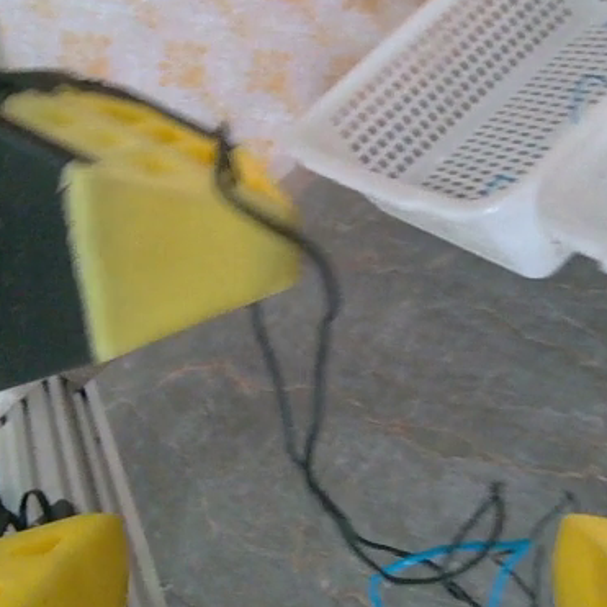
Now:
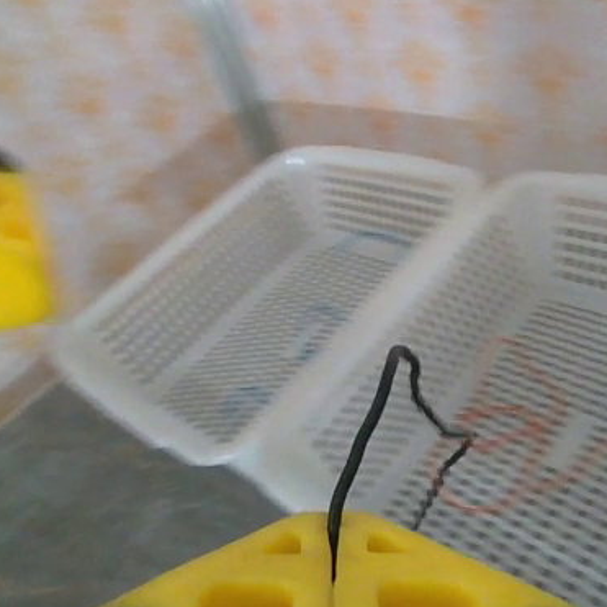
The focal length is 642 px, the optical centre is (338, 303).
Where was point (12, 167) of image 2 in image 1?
moved
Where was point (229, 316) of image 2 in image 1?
[475, 113]
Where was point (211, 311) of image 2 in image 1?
[455, 107]
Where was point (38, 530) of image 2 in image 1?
[279, 334]
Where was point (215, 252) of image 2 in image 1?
[458, 35]
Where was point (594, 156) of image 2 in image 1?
out of view
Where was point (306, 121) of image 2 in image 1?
out of view
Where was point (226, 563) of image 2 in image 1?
on the gripper
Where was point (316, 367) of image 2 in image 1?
out of view
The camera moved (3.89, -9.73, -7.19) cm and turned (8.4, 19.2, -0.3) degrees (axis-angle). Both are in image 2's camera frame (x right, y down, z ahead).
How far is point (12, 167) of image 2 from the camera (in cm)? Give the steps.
Match in image 1: it moved, so can't triangulate
Estimated depth: about 15.5 cm
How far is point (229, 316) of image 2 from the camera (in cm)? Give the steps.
Match in image 1: (475, 113)
Lens distortion: small
With the camera's turn undone = (475, 113) rotated by (-8.4, -19.2, 0.3) degrees = (257, 215)
Shift in y = 215 - 316 = -101 px
Pixels from centre = 215 - 303 = -88 px
Depth = (focal length * move down - pixels from centre * move ahead) / shift = (642 * (-9.73) - (-88) * (-7.19)) / (-101) = (-6246.66 - 632.72) / (-101) = -6879.38 / (-101) = 68.1 cm
